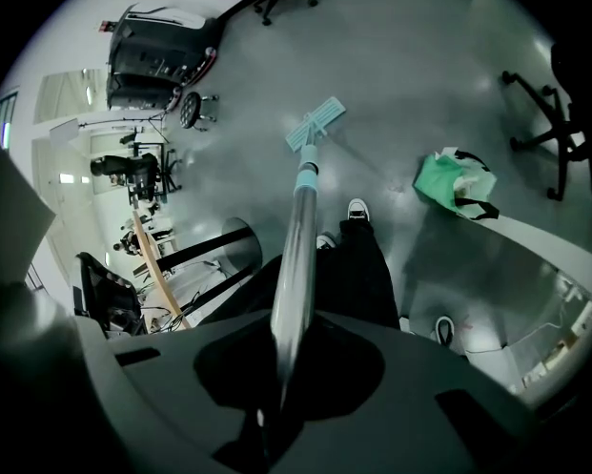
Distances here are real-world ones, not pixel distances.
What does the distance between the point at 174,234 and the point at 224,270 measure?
6.014 ft

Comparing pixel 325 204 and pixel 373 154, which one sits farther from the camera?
pixel 325 204

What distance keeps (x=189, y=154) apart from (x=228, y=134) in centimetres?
81.9

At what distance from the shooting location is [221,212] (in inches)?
51.57

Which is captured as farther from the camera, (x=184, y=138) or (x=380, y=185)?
(x=184, y=138)

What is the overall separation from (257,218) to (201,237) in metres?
1.17

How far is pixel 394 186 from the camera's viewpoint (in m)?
0.59

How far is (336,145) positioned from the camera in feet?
2.16

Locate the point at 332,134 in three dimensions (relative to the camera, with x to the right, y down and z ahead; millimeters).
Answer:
(191, -533, 649)

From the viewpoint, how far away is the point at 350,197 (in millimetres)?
717

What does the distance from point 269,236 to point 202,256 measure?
1.42 meters

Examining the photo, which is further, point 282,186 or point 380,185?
point 282,186

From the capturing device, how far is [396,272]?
2.312 ft

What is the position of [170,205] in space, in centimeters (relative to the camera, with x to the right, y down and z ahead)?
(-233.8, -58.4, 213.7)

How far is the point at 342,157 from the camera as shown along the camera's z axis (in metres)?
0.67

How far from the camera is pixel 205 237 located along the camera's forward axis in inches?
65.54

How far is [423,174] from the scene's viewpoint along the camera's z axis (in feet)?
1.49
